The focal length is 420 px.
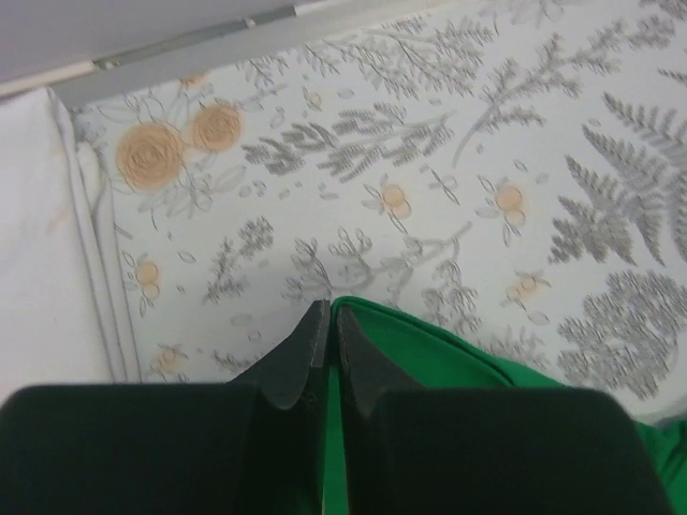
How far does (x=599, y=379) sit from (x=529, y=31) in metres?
0.179

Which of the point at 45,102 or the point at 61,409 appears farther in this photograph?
the point at 45,102

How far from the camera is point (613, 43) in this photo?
0.212 metres

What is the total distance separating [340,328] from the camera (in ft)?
0.382

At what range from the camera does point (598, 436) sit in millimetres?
31

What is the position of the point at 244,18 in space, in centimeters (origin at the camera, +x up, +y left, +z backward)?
(14.2, 5.3, -24.4)

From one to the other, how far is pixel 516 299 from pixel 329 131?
129 mm

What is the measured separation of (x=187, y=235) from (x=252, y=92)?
0.086m

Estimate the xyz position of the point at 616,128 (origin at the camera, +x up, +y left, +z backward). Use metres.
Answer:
(0.067, -0.141, -0.208)

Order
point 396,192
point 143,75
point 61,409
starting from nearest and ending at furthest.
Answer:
point 61,409 < point 396,192 < point 143,75

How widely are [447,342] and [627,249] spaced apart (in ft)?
0.330

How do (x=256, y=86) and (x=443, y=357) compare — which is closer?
(x=443, y=357)

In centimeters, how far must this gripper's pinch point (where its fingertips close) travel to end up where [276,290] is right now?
7.7

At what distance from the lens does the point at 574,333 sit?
0.203 meters

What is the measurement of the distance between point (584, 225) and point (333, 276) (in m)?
0.127

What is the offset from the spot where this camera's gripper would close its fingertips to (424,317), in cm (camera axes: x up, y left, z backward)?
(-1.0, -4.6, -6.1)

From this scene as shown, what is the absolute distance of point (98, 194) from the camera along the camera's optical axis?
0.227m

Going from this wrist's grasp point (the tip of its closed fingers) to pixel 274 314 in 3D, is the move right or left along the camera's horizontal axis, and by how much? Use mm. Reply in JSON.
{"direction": "left", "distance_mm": 30}

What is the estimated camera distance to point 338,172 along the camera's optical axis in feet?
0.727

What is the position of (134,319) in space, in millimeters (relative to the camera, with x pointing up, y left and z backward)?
(-31, 109, -227)

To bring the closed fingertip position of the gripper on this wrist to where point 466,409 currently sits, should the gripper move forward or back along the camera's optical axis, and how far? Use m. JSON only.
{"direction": "back", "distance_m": 0.117}

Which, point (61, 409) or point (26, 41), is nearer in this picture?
point (61, 409)

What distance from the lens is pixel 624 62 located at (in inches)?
8.27

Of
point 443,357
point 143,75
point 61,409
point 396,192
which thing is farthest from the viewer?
point 143,75

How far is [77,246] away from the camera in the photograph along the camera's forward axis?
8.32 inches

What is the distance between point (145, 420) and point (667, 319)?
0.790 ft

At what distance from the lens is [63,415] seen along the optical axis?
32mm
